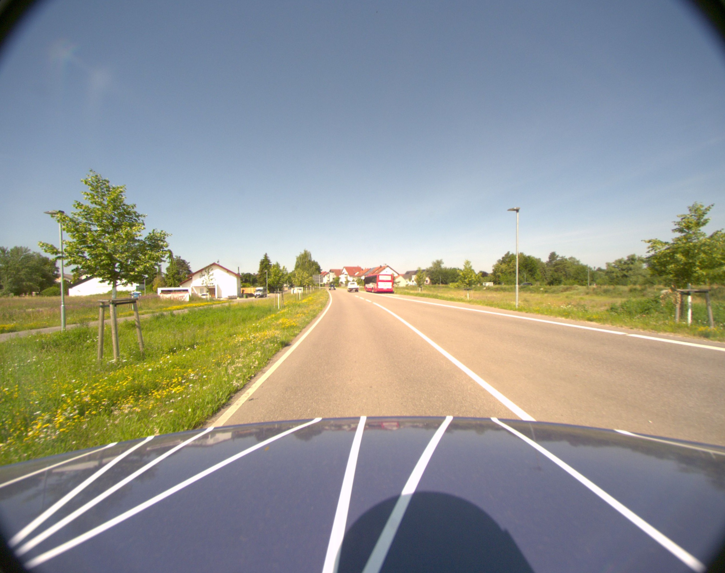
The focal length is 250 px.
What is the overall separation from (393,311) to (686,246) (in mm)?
11133

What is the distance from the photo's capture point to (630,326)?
815 cm

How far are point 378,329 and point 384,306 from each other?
8.64 m

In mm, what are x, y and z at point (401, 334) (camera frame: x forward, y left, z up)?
(8377, -1225, -1475)

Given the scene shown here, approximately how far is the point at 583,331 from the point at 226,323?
54.9ft

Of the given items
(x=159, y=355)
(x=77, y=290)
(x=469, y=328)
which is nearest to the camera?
(x=159, y=355)

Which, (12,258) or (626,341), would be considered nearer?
(626,341)

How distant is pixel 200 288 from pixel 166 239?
60465mm

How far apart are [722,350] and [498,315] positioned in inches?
252

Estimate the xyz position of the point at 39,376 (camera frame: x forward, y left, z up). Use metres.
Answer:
(6.25, 7.96, -2.14)

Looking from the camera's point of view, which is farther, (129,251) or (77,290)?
(77,290)

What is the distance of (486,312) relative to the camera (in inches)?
499

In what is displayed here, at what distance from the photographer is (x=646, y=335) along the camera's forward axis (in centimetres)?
695

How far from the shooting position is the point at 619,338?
6.68 metres

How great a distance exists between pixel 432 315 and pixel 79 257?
12051mm

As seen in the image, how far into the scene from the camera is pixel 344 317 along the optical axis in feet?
44.1

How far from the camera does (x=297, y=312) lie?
16.5 meters

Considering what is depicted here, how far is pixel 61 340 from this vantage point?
355 inches

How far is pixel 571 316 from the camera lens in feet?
32.0

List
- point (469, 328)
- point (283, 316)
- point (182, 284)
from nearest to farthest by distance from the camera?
point (469, 328) → point (283, 316) → point (182, 284)

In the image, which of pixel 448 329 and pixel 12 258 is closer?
pixel 448 329

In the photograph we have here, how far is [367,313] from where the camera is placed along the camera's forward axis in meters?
14.5

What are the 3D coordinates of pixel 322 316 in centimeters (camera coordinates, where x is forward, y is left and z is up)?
(1387, 223, -150)
